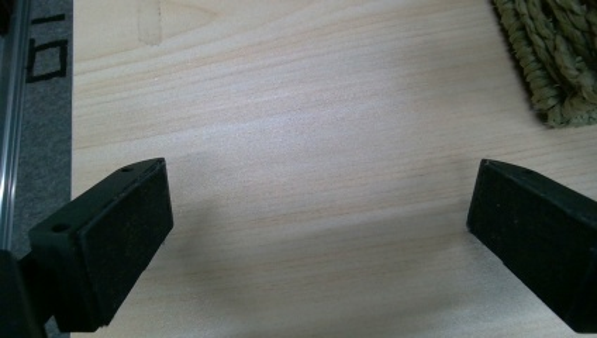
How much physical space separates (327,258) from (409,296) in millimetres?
28

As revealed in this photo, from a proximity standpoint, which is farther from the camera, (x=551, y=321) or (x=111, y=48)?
(x=111, y=48)

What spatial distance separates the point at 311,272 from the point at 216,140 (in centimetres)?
5.7

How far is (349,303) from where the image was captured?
0.096 meters

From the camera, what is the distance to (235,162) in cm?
10.8

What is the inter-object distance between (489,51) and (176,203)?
0.419ft

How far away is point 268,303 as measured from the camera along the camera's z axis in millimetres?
97

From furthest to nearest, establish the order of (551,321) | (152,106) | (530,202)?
1. (152,106)
2. (551,321)
3. (530,202)

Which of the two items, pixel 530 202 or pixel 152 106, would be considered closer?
pixel 530 202

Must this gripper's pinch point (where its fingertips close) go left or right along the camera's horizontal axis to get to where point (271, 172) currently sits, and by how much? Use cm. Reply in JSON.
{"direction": "left", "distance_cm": 1.9}

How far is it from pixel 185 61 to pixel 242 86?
0.084ft

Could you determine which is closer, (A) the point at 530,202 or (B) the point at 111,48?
(A) the point at 530,202

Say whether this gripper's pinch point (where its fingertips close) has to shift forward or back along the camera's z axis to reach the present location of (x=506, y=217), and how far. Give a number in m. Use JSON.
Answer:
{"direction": "back", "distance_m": 0.037}

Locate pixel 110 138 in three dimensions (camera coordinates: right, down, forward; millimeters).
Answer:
(-69, -11, 112)

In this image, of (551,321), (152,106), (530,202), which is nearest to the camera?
(530,202)

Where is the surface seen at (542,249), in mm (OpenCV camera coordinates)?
(53, 18, 66)

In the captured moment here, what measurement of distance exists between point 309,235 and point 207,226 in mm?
34

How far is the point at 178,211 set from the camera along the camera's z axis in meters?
0.105

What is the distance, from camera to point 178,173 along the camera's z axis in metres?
0.108

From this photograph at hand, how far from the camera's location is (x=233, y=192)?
0.106 metres

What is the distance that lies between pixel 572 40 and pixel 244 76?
10.6 cm

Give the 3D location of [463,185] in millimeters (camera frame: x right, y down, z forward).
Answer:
(56, 5, 103)

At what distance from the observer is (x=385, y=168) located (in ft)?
0.346

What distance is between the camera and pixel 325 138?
10.9cm

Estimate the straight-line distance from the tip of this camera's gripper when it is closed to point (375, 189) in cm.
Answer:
1.9

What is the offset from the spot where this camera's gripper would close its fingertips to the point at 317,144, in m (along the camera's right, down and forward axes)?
(-0.003, -0.011, -0.003)

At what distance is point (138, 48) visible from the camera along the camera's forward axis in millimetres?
120
